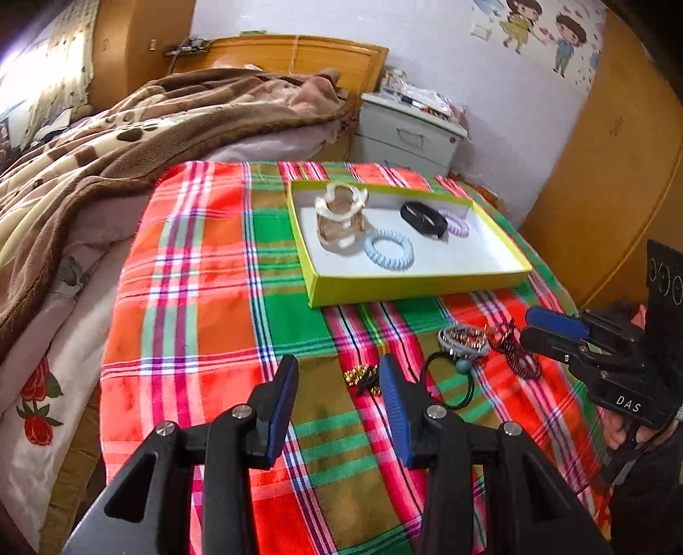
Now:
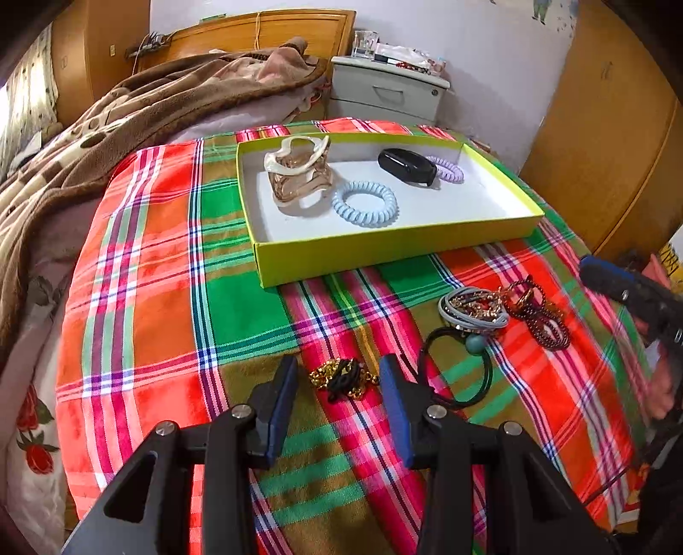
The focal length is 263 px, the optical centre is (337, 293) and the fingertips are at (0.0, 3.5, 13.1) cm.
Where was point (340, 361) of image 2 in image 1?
[368, 366]
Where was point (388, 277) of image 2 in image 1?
[402, 310]
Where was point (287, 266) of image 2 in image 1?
[331, 293]
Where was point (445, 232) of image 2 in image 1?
[449, 280]
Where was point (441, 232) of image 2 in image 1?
[446, 279]
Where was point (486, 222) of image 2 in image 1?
[482, 275]
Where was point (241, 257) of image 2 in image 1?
[293, 280]
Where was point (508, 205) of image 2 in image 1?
[503, 259]
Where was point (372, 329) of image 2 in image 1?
[389, 346]
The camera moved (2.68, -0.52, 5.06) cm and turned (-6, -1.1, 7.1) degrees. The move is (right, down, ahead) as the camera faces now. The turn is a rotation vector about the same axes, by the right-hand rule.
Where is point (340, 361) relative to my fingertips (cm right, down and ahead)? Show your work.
Match in image 1: (368, 366)
Lens distortion: small
Corrected for the turn = (368, 366) rotated by (6, 1.1, -7.1) degrees = (379, 333)
Shift in x = 379 - 340 = 39 px
Pixels from centre = 379 - 337 = 42 px
Depth = (focal length · move right - pixels from centre · move ahead) / shift = (263 · 2.68 - 42 · 5.06) / 39 = (704.84 - 212.52) / 39 = 492.32 / 39 = 12.6 cm
Right of the camera = (x - centre x) · depth / focal length = (340 - 337) · 12.6 / 263 = 0.1 cm
Down from the camera = (y - centre y) · depth / focal length = (361 - 293) · 12.6 / 263 = 3.3 cm
Offset = (right, down, depth) - fingertips = (0.1, 3.3, 12.6) - (0.0, 3.5, 13.1) = (0.1, -0.2, -0.5) cm
Is that point where the fingertips would close? yes
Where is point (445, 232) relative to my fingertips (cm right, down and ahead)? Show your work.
Match in image 1: (449, 280)
Lens distortion: small
Corrected for the turn = (449, 280) rotated by (6, 1.1, -7.1) degrees = (452, 238)
Shift in x = 452 - 445 = 7 px, too small to triangulate
Depth ≈ 16.4 cm
Right of the camera ≈ 7.3 cm
Down from the camera ≈ -4.1 cm
Offset = (right, down, depth) - fingertips = (7.3, -4.1, 16.4) - (0.0, 3.5, 13.1) = (7.3, -7.6, 3.3) cm
Is that point where the fingertips would close? no
